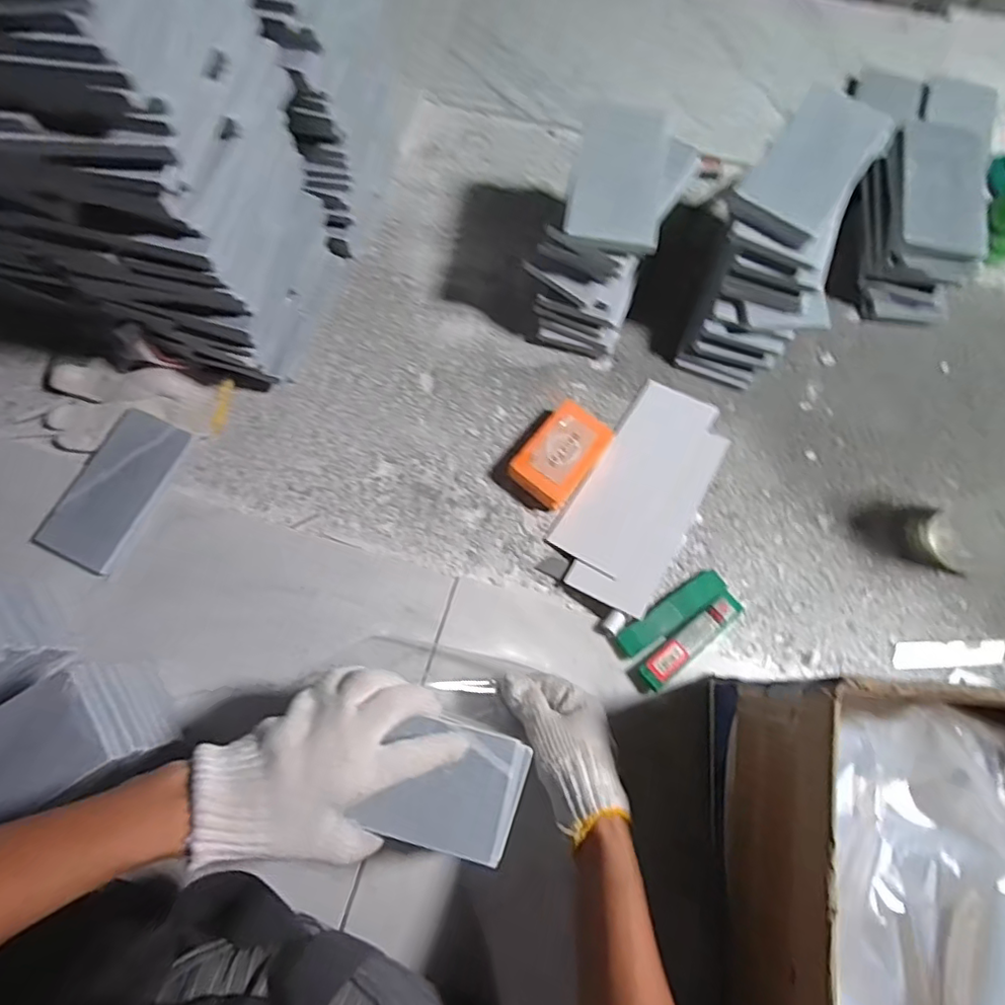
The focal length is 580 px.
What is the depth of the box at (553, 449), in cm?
56.5
